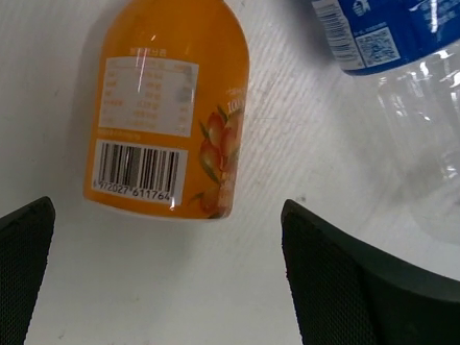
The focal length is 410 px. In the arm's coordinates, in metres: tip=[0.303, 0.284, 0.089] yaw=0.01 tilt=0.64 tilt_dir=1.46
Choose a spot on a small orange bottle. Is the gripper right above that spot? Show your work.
Small orange bottle: at (169, 104)
Where the gripper would land: (165, 207)
Error right in the picture ~ 0.001 m
Error up in the picture ~ 0.037 m
Picture right, in the arm's axes = (cos(yaw), sin(yaw)) = (cos(0.01), sin(0.01)) = (1.000, 0.010)
Picture up, in the arm's axes = (-sin(yaw), cos(yaw)) = (-0.010, 1.000)
Move = error right * picture right + error up * picture up = 0.001 * (1.000, 0.010) + 0.037 * (-0.010, 1.000) = (0.001, 0.037) m
Goal = tip + move = (0.303, 0.284) + (0.001, 0.037) = (0.304, 0.321) m
Distance to move = sqrt(0.001**2 + 0.037**2) = 0.037 m
Lined up (within 0.02 m)? 0.037 >= 0.02, so no
